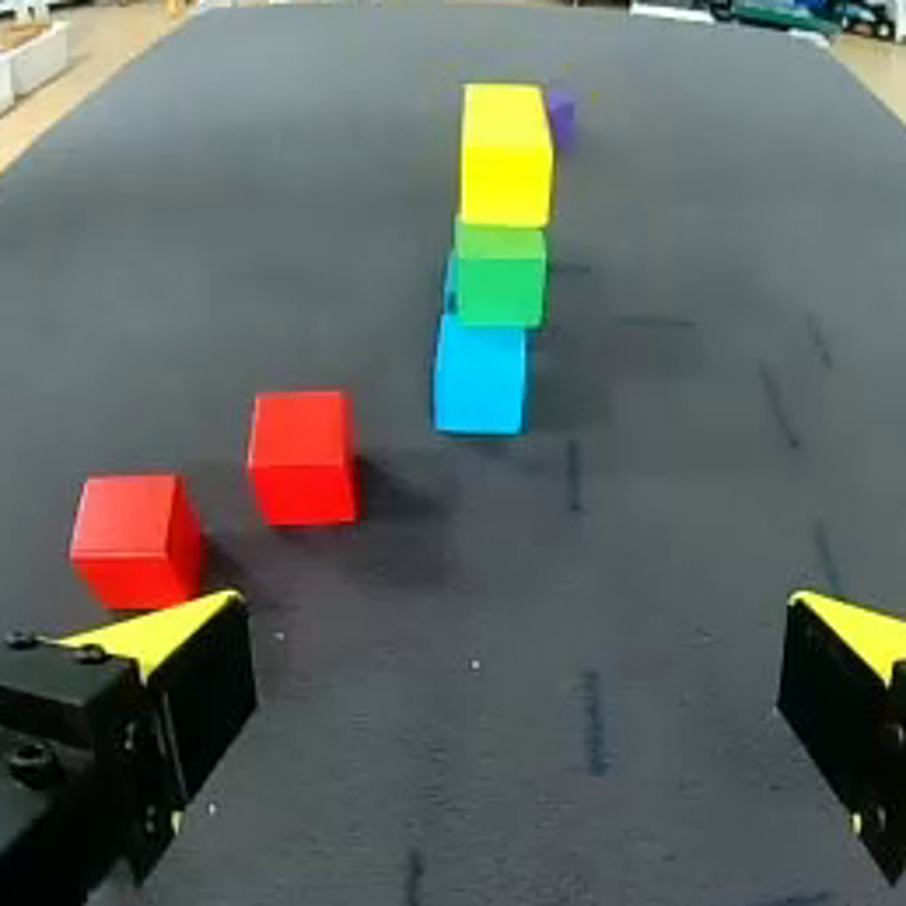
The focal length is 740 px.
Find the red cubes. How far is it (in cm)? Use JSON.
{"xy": [302, 456], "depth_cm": 20.7}
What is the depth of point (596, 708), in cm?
18.3
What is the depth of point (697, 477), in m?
0.251
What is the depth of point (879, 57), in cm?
349.9
